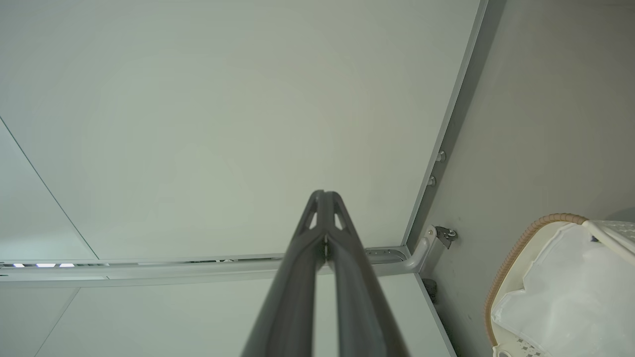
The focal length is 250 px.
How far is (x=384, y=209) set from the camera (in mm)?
845

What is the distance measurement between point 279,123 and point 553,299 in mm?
652

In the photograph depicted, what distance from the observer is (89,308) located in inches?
26.75

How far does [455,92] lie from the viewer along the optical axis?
0.63 meters

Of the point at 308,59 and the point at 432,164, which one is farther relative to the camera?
the point at 432,164

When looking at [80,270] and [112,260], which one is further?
[112,260]

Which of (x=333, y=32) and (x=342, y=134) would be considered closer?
(x=333, y=32)

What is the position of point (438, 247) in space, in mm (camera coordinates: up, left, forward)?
(-241, -420, 837)

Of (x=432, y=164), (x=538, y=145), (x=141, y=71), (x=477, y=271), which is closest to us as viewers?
(x=538, y=145)

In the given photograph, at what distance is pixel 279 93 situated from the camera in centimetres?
59.8

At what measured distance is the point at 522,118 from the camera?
51.3 cm

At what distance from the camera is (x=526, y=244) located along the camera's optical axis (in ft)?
1.19

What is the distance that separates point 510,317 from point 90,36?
0.98 m

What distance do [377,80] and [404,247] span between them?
2.159 ft

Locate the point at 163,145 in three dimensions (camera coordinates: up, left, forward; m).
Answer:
(0.086, 0.405, 0.633)

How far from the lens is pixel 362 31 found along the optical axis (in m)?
0.54

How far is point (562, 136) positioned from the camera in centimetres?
43.0

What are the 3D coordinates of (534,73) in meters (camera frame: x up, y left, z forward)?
(0.215, -0.444, 0.480)

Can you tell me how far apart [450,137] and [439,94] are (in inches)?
7.40

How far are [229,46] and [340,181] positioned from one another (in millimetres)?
464

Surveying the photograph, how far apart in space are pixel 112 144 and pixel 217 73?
0.34 m

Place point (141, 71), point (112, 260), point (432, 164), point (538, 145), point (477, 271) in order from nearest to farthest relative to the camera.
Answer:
point (538, 145) < point (141, 71) < point (477, 271) < point (432, 164) < point (112, 260)

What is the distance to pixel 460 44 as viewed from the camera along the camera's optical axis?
56.4 centimetres
